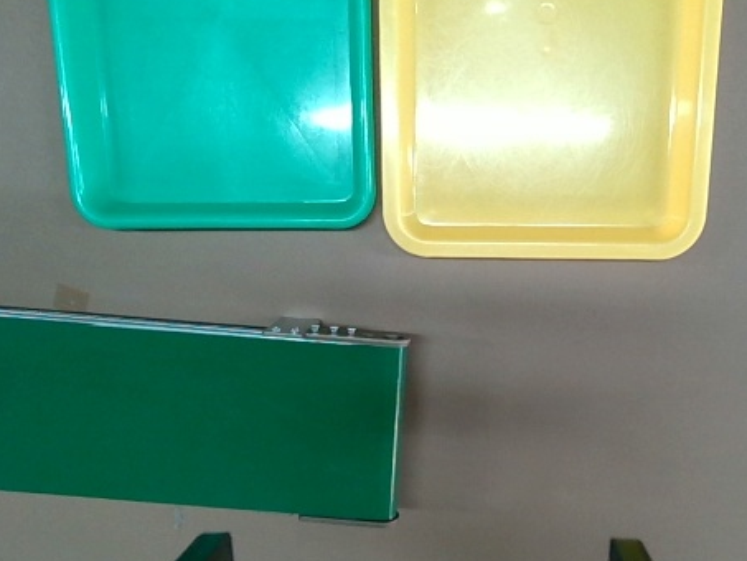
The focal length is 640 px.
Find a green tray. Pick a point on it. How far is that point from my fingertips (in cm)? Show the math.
Where the fingertips would meet: pixel (427, 553), depth: about 16.4 cm
Green tray: pixel (213, 50), depth: about 52.5 cm
Ahead = object depth - fingertip depth = 52.5 - 16.4 = 36.1 cm
Right of the fingertips: about -20.1 cm
Down from the fingertips: about -28.4 cm
Distance = sqrt(ahead^2 + right^2 + down^2) = sqrt(36.1^2 + (-20.1)^2 + (-28.4)^2) = 50.1 cm
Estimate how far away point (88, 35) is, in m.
0.52
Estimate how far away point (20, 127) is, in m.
0.54
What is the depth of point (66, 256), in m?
0.56
